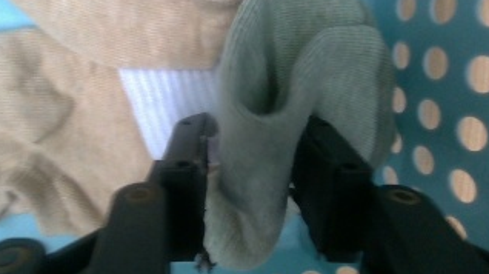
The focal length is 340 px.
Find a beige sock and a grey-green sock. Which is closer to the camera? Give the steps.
Beige sock: pixel (16, 134), depth ≈ 12.4 cm
Grey-green sock: pixel (305, 66), depth ≈ 7.4 cm
Comparison: 7.4 < 12.4
Closer: grey-green sock
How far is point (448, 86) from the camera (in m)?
0.090
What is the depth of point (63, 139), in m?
0.127
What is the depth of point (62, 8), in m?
0.102
